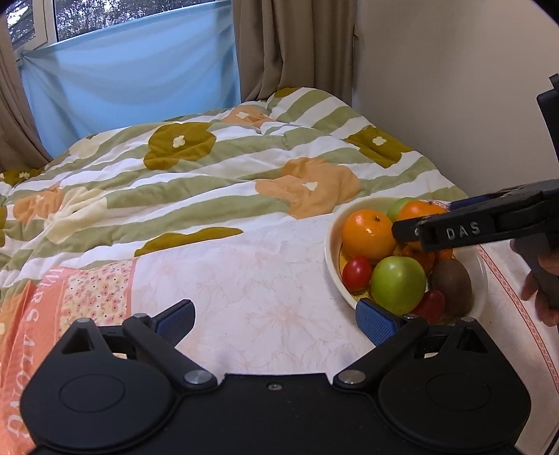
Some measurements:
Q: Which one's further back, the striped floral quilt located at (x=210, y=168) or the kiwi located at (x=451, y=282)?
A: I think the striped floral quilt.
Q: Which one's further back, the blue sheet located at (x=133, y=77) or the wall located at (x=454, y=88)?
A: I think the blue sheet.
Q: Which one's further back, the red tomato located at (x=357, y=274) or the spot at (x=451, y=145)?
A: I think the spot at (x=451, y=145).
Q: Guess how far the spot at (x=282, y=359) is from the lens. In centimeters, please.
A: That's 21.1 centimeters.
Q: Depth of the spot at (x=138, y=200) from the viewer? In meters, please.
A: Close to 0.630 meters.
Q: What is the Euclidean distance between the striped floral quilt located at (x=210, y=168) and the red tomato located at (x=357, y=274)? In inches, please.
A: It comes to 23.4 inches.
